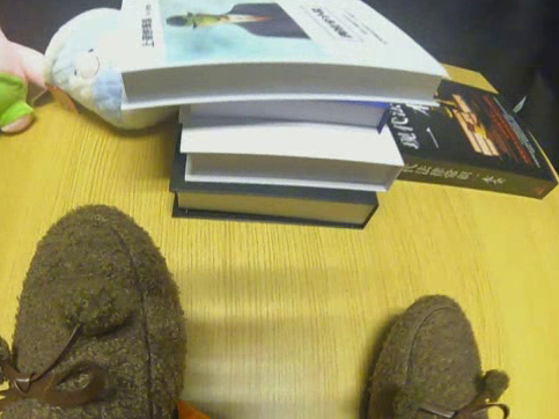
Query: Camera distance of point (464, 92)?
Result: Maybe 44.3 cm.
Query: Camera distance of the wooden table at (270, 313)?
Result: Maybe 27.6 cm.
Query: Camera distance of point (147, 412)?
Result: Maybe 9.4 cm.
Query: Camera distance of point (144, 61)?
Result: Maybe 21.9 cm.
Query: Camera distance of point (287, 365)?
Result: Maybe 25.4 cm.
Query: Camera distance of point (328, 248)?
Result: Maybe 31.5 cm.
